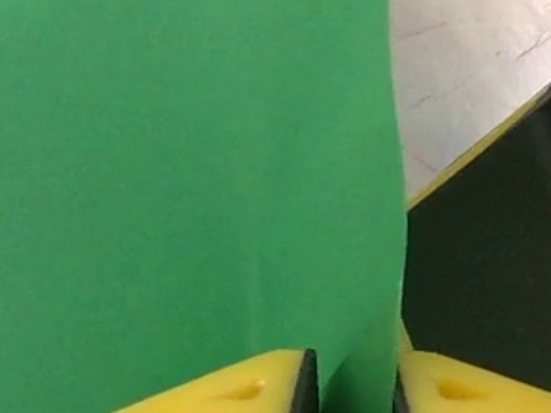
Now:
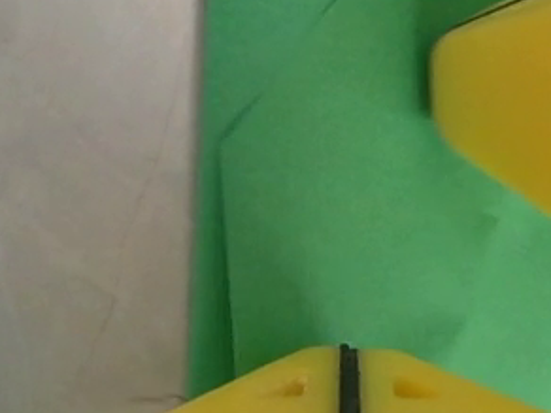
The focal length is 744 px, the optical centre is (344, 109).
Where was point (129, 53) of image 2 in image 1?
out of view
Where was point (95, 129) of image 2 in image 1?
out of view
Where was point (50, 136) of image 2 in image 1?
out of view
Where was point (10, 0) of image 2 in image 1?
out of view
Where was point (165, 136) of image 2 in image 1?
out of view
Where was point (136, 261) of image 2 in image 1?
out of view
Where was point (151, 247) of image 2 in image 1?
out of view
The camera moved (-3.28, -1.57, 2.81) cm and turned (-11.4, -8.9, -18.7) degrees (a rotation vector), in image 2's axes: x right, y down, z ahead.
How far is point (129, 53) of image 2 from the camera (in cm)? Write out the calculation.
Match in image 1: out of view, so can't triangulate
Estimated depth ≈ 8.4 cm
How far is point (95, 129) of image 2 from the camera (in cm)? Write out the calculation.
Match in image 1: out of view, so can't triangulate
Estimated depth ≈ 8.3 cm
